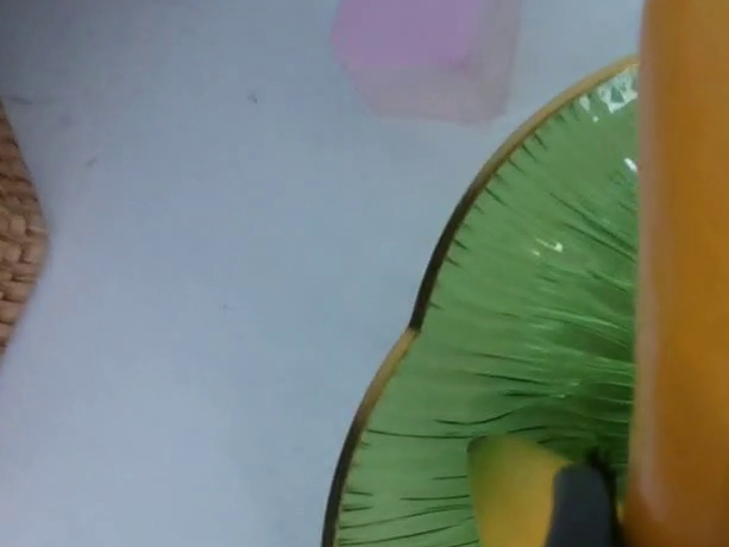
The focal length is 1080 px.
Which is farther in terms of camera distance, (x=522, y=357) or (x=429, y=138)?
(x=429, y=138)

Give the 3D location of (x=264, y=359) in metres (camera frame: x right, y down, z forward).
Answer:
(-0.026, 0.023, 0.292)

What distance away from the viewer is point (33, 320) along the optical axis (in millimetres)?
322

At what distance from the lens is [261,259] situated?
303 mm

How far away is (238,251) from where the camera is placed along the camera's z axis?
0.306m

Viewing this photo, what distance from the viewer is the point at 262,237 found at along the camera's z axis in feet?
1.001

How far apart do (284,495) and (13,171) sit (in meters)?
0.125

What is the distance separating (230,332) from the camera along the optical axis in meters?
0.299

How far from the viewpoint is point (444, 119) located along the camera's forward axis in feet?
0.963

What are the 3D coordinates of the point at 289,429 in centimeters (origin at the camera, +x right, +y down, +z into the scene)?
(-1.9, 4.1, 28.4)

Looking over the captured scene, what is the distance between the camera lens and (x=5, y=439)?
31.1 cm

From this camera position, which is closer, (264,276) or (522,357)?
(522,357)

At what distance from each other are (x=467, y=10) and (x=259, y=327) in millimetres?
101

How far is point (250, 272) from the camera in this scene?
11.93 inches

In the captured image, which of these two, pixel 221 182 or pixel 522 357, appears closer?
pixel 522 357

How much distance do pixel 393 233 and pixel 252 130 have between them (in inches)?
2.25

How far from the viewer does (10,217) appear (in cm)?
30.1

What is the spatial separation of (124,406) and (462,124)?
120 millimetres

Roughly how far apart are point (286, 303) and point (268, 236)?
21mm

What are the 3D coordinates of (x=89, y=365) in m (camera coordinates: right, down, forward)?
(-0.076, 0.026, 0.311)

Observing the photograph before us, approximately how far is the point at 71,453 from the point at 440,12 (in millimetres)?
154
